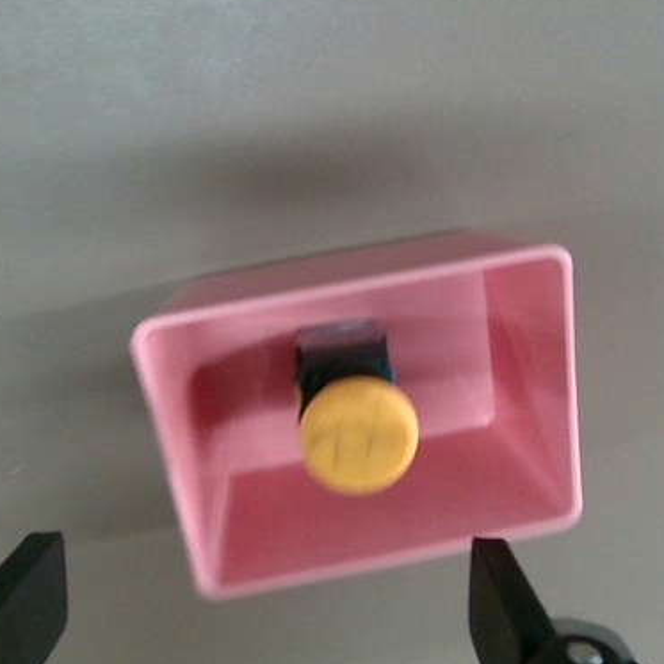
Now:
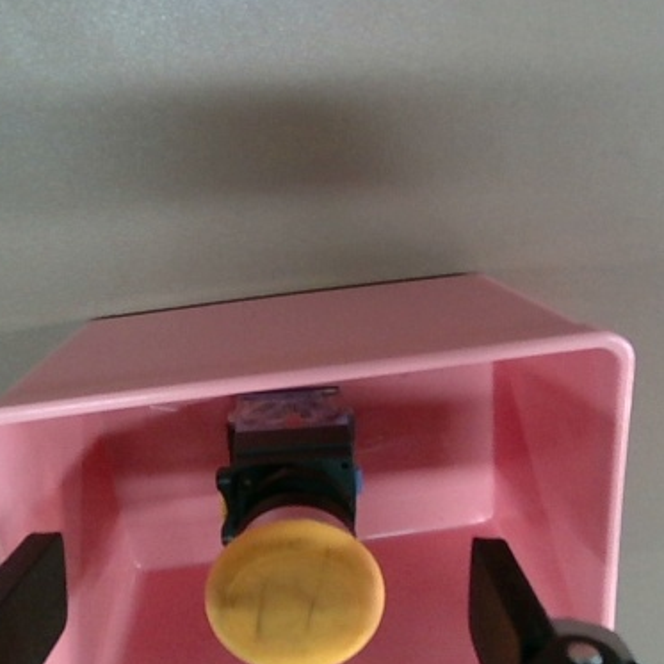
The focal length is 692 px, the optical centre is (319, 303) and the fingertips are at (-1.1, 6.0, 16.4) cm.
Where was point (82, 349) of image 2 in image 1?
[197, 288]
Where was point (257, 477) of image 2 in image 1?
[322, 373]
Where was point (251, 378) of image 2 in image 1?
[315, 291]
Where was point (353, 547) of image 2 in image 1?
[395, 392]
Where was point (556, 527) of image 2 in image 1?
[536, 402]
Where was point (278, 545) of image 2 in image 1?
[345, 395]
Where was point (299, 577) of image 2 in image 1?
[361, 416]
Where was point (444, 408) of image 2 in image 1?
[450, 328]
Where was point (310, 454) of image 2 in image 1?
[358, 355]
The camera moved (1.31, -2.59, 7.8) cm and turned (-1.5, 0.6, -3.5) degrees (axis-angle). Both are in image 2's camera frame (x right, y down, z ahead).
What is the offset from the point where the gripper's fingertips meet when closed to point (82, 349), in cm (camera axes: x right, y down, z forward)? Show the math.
Match in image 1: (197, 288)
Lens distortion: small
Corrected for the turn = (197, 288) rotated by (1.5, -0.6, 3.5) degrees = (191, 262)
Parallax in x = 191 − 82 = 109 px
Pixels from centre = 191 − 319 = -128 px
Depth = (focal length × move right − pixels from centre × move ahead) / parallax = (692 × 1.31 − (-128) × 7.8) / 109 = (906.52 − (-998.4)) / 109 = 1904.92 / 109 = 17.5 cm
Right of the camera = (x − centre x) × depth / focal length = (82 − 319) × 17.5 / 692 = -6.0 cm
Down from the camera = (y − centre y) × depth / focal length = (349 − 303) × 17.5 / 692 = 1.2 cm
From the fingertips = (right, down, depth) − fingertips = (-6.0, 1.2, 17.5) − (-1.1, 6.0, 16.4) = (-4.9, -4.8, 1.1) cm
Between the fingers? no
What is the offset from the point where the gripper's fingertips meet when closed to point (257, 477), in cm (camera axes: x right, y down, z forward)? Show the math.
Match in image 1: (322, 373)
Lens distortion: small
Corrected for the turn = (322, 373) rotated by (1.5, -0.6, 3.5) degrees = (311, 355)
Parallax in y = 355 − 477 = -122 px
Pixels from centre = 355 − 303 = 52 px
Depth = (focal length × move down − pixels from centre × move ahead) / parallax = (692 × (-2.59) − 52 × 7.8) / (-122) = (-1792.28 − 405.6) / (-122) = -2197.88 / (-122) = 18.0 cm
Right of the camera = (x − centre x) × depth / focal length = (257 − 319) × 18.0 / 692 = -1.6 cm
Down from the camera = (y − centre y) × depth / focal length = (477 − 303) × 18.0 / 692 = 4.5 cm
From the fingertips = (right, down, depth) − fingertips = (-1.6, 4.5, 18.0) − (-1.1, 6.0, 16.4) = (-0.5, -1.5, 1.6) cm
Between the fingers? no
